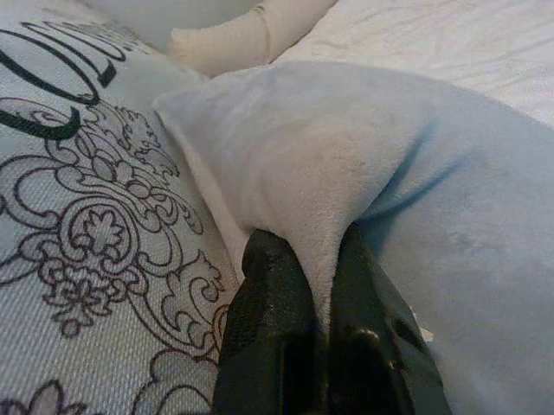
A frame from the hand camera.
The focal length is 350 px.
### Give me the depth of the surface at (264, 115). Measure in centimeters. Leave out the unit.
14.2

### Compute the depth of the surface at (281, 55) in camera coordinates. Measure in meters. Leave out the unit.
0.892

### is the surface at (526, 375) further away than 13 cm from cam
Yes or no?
no

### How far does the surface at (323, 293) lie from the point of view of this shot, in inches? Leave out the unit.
2.7

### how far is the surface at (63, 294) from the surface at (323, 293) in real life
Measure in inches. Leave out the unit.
2.5

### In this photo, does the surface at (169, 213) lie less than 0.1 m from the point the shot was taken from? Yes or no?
no

